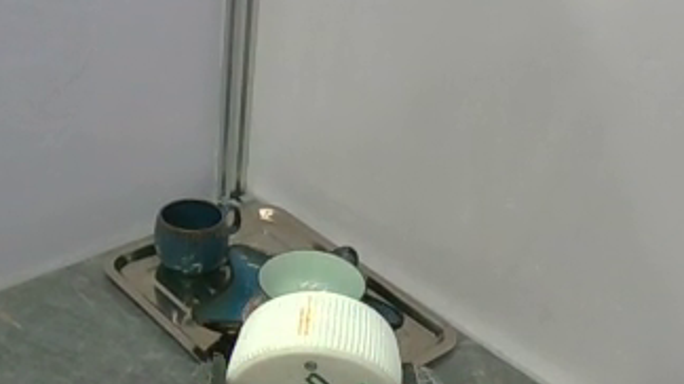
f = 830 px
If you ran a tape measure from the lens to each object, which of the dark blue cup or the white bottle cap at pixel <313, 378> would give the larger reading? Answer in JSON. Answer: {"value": "the dark blue cup"}
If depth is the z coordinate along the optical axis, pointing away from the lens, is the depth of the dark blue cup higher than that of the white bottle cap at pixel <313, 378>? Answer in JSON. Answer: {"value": "yes"}
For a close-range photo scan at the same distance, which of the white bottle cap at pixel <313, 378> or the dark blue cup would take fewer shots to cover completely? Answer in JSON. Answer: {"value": "the white bottle cap"}
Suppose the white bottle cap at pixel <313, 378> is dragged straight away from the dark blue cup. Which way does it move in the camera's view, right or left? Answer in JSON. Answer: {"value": "right"}
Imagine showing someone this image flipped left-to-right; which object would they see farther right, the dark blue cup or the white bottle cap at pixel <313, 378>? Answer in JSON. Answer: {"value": "the dark blue cup"}
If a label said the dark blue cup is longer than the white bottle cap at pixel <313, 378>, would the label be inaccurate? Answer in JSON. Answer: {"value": "no"}
